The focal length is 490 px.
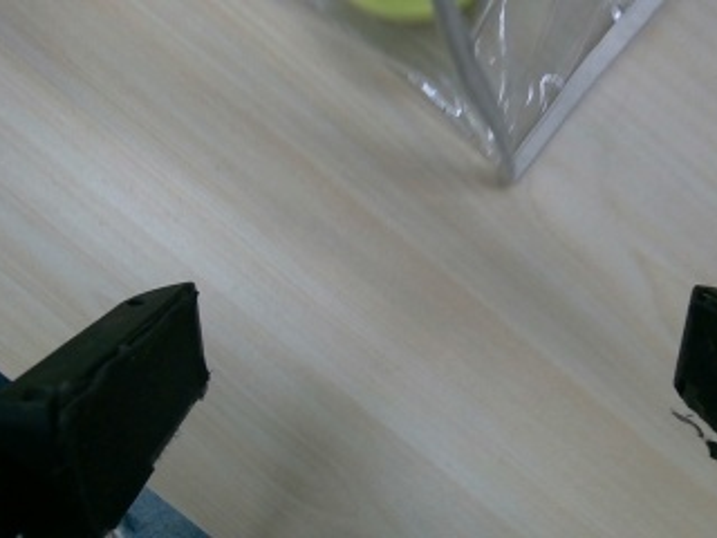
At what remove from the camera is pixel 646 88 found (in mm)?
230

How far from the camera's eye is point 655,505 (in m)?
0.245

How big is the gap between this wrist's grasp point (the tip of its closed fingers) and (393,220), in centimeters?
13.7

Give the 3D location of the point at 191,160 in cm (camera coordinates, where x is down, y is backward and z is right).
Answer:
(-5.5, -25.2, -8.4)

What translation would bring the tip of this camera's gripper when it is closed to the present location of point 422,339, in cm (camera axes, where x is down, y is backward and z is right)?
(3.0, -13.7, 1.6)

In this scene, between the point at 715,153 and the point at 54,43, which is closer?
the point at 715,153

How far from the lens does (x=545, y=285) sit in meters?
0.241

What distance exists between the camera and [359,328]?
0.823 feet

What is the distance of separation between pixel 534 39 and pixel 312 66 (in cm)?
11.0

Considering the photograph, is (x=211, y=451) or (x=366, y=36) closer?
(x=366, y=36)

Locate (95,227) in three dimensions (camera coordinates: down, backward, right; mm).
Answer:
(-21, -259, -134)

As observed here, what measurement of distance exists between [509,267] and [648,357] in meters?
0.086

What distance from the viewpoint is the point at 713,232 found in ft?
0.763

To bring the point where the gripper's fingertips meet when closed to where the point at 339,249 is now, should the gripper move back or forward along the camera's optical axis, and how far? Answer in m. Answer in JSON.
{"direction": "forward", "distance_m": 0.137}

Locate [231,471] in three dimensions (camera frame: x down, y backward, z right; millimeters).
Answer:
(108, -263, -67)

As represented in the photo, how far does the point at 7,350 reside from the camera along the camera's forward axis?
0.882 feet

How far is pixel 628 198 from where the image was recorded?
0.770 feet

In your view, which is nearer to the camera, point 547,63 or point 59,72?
point 547,63

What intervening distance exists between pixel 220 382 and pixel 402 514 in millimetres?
119

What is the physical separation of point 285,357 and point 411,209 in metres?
0.100

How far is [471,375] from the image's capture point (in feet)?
0.813

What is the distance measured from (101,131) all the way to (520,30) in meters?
0.215

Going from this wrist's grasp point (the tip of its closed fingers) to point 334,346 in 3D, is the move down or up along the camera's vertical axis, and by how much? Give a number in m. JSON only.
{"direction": "down", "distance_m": 0.033}

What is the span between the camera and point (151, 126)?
0.253 metres

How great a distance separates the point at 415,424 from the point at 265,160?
0.511ft
